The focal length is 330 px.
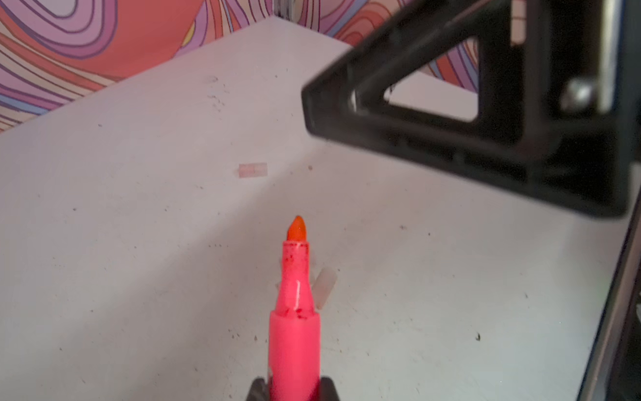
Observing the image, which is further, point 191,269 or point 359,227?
point 359,227

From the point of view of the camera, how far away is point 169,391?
9.44 inches

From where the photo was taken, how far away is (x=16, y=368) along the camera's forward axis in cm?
23.9

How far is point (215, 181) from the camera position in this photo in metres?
0.398

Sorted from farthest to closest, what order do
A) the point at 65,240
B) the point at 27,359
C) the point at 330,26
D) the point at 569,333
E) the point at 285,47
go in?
the point at 330,26 → the point at 285,47 → the point at 65,240 → the point at 569,333 → the point at 27,359

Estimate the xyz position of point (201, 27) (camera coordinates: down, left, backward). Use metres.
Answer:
(-0.329, 0.247, -0.658)

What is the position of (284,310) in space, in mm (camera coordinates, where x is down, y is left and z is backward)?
(26, 9, -80)

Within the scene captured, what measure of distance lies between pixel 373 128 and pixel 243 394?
8.94 inches

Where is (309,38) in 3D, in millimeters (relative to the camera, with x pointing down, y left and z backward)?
(-309, 28, -682)

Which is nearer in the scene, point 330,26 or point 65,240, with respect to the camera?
point 65,240

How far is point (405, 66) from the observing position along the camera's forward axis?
98 millimetres

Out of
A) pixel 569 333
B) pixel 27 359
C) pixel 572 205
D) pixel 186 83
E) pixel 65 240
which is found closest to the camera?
pixel 572 205

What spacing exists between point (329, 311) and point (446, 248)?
0.141 m

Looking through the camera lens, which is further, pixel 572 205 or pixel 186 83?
pixel 186 83

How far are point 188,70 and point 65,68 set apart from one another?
19.4 centimetres

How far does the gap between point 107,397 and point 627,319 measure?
440 mm

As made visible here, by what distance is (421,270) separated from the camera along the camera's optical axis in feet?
1.085

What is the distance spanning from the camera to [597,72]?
76 millimetres

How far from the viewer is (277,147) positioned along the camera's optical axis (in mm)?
447

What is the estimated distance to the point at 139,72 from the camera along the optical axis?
59.3 centimetres

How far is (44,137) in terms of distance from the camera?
432mm

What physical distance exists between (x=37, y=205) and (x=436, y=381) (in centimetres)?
45.5

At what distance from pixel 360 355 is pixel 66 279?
0.946 ft
